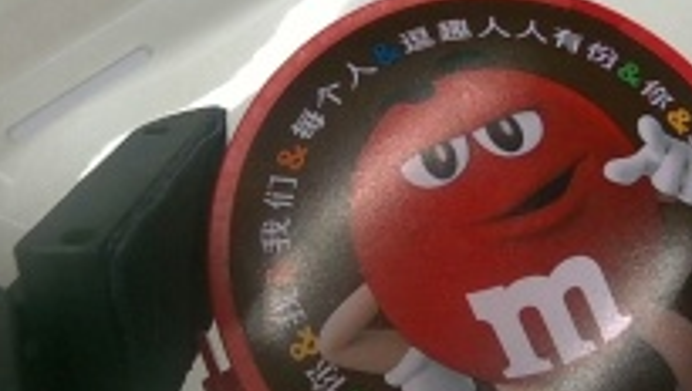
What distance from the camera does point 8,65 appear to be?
16.6 centimetres

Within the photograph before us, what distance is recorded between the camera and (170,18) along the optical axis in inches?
6.89

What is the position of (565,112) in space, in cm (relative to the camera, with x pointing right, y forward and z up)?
(2.5, 8.1, 0.9)

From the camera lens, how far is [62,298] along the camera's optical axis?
0.238 ft

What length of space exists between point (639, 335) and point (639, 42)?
0.116ft

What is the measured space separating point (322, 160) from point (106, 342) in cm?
2.8

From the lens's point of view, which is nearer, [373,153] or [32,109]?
[373,153]

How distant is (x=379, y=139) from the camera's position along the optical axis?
0.081 meters

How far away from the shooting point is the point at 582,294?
7.5 centimetres

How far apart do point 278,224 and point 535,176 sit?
2.8 centimetres

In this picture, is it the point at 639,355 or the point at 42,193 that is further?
the point at 42,193

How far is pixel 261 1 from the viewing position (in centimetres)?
17.8

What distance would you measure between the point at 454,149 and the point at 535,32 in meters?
0.019

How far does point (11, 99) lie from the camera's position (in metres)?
0.168

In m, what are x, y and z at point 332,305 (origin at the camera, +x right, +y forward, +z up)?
(-0.001, 0.076, -0.011)

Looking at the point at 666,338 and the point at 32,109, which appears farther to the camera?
the point at 32,109

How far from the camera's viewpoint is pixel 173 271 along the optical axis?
0.084 metres

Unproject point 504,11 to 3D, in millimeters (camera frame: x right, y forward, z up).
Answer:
(19, 85, 22)

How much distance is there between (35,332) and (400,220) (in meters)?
0.037

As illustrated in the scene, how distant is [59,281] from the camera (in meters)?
0.072
